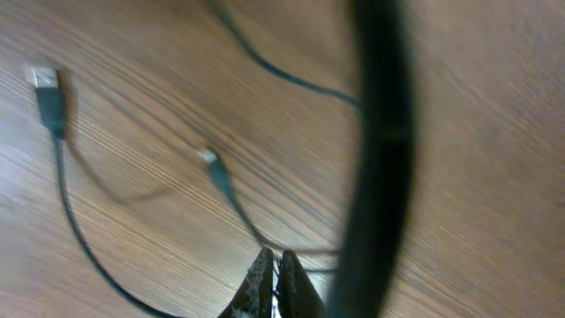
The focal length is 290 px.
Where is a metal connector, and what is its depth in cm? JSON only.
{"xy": [41, 75], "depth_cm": 19.9}
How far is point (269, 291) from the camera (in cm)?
6.7
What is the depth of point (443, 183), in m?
0.248
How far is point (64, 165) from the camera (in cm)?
20.7
